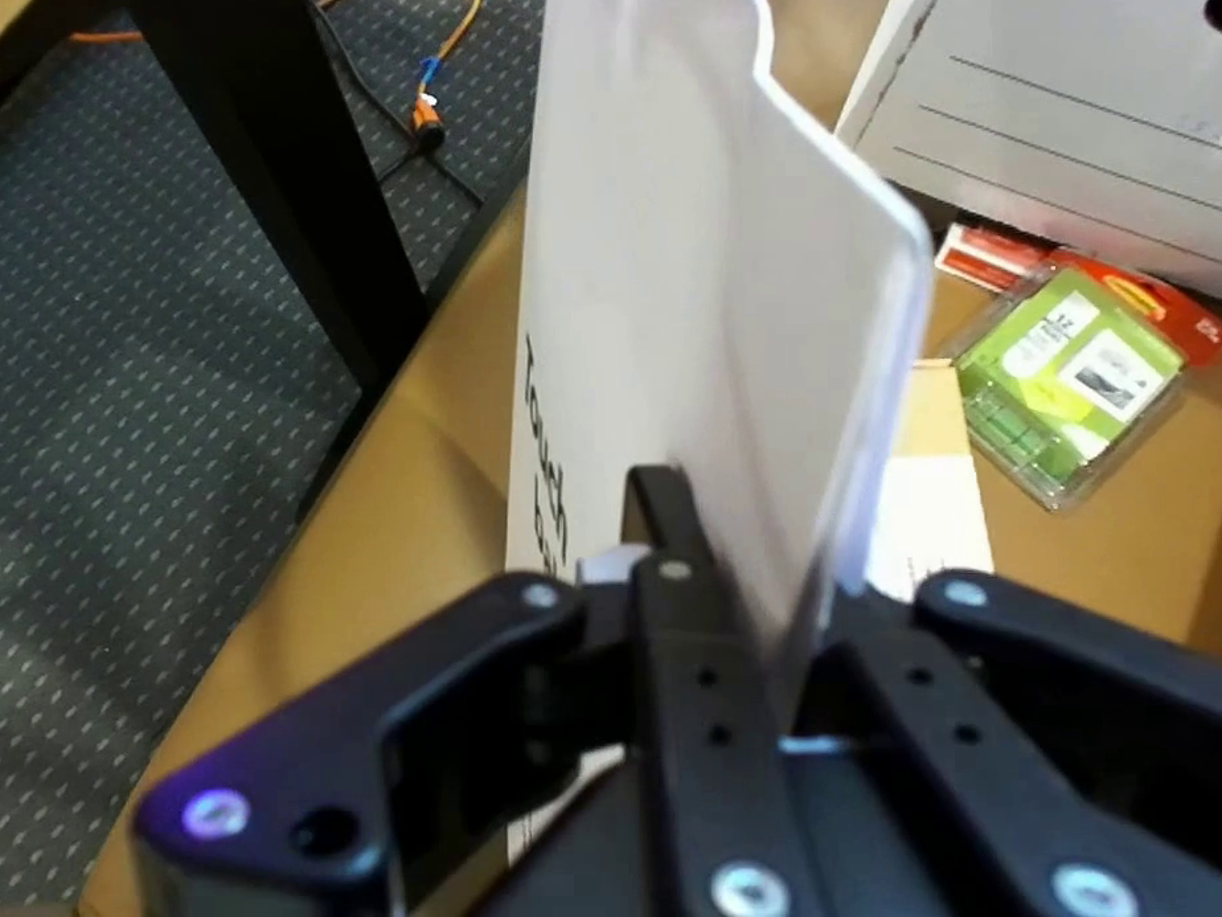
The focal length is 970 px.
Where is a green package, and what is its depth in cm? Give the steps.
Location: (1071, 365)
Edges: (990, 456), (1122, 304)
Size in pixels = sqrt((1122 - 990)^2 + (456 - 304)^2) = 201 px
Actual size: about 10.7 cm
Distance = focal length * actual size / size in pixels = 970 * 10.7 / 201 = 51.6 cm
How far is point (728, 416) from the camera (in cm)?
13.1
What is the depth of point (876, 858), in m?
0.08
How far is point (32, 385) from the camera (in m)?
1.16
